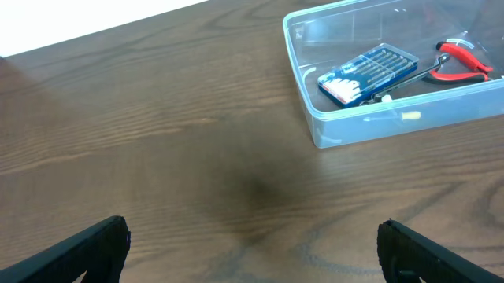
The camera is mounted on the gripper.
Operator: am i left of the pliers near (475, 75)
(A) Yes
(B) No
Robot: (A) Yes
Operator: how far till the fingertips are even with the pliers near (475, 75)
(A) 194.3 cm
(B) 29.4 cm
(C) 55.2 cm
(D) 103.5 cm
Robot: (B) 29.4 cm
